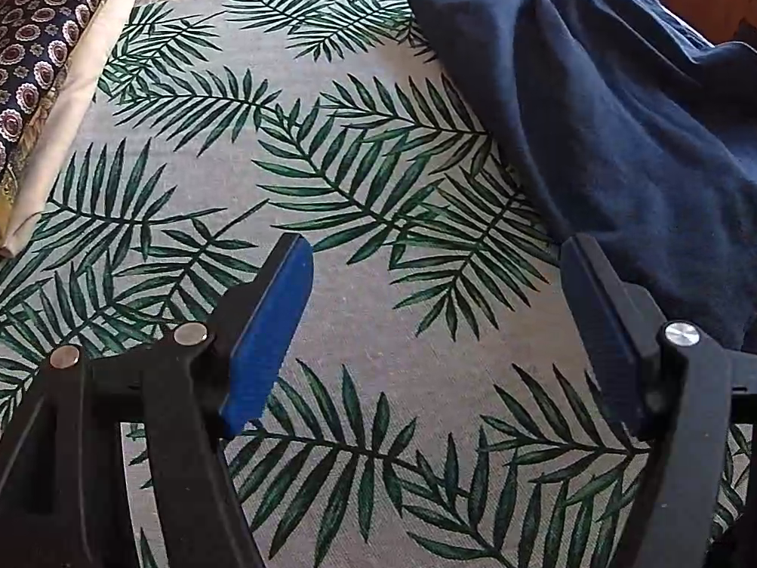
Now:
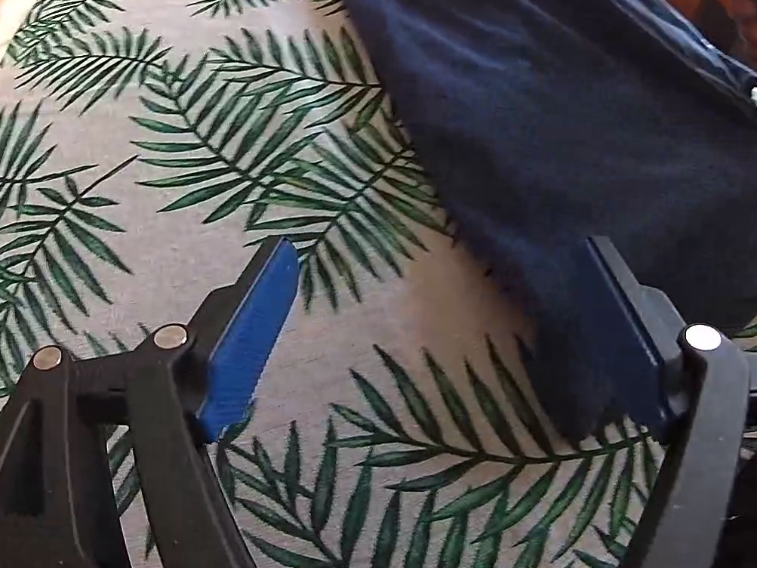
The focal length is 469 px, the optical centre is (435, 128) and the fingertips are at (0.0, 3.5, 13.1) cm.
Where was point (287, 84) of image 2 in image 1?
[403, 132]
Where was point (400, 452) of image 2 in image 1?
[539, 451]
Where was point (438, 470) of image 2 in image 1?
[569, 463]
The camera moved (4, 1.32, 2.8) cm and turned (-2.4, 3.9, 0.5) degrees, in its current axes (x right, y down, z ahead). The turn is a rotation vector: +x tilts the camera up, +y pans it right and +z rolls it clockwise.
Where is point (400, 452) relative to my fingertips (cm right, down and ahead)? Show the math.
Match in image 1: (539, 451)
Lens distortion: too large to triangulate
Estimated depth ≈ 11.8 cm
Right of the camera ≈ -1.1 cm
Down from the camera ≈ 9.9 cm
Offset = (right, down, depth) - fingertips = (-1.1, 9.9, 11.8) - (0.0, 3.5, 13.1) = (-1.1, 6.4, -1.3) cm
Between the fingers? no
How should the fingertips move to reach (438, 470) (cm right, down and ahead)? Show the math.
Match in image 1: (569, 463)
Lens distortion: too large to triangulate
Estimated depth ≈ 11.5 cm
Right of the camera ≈ 0.1 cm
Down from the camera ≈ 10.4 cm
Offset = (right, down, depth) - fingertips = (0.1, 10.4, 11.5) - (0.0, 3.5, 13.1) = (0.1, 6.9, -1.6) cm
Between the fingers? no
